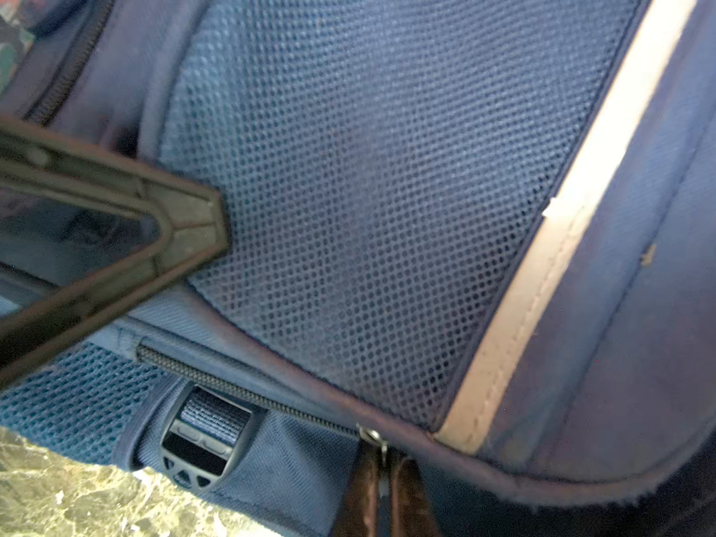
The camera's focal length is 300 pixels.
the point at <291, 172> distance from viewpoint (m)	0.082
the point at <407, 464> z-depth (m)	0.074
viewer distance to the point at <341, 41> (m)	0.081
camera-to-point at <148, 61> distance (m)	0.086
measured distance the point at <148, 61> to the point at <407, 464> (m)	0.120
depth to the point at <581, 46> (m)	0.071
the point at <595, 94> distance from lens (m)	0.070
the point at <205, 257> depth value (m)	0.085
